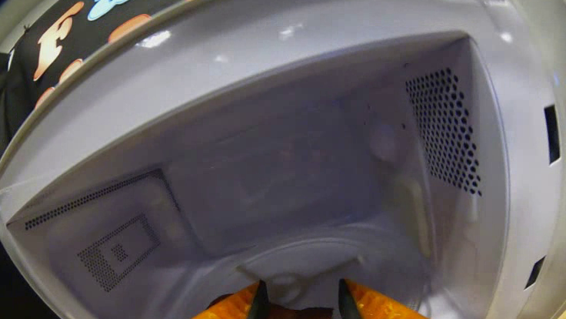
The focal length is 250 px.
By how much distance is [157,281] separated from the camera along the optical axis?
9.67 inches

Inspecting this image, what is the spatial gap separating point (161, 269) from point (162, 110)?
302 millimetres

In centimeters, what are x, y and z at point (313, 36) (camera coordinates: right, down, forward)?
(0.8, -3.8, 5.9)

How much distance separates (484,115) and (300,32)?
7.3cm

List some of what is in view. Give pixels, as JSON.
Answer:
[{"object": "microwave oven", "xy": [295, 145]}]

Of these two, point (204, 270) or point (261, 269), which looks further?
point (204, 270)

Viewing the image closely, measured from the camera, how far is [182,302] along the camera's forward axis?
23.1 cm

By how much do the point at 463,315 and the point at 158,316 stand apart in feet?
0.96

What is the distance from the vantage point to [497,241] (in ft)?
0.23

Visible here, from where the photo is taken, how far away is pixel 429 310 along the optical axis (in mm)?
118

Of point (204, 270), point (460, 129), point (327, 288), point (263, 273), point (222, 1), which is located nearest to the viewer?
point (222, 1)

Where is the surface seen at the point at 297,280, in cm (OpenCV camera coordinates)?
(1.3, 14.2, 22.4)

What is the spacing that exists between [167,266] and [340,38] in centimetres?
35.2

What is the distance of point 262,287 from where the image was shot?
14.0cm

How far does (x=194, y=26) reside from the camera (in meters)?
0.06

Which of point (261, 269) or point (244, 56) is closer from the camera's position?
point (244, 56)

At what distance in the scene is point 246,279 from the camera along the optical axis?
257mm

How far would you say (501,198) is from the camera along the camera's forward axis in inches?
2.57
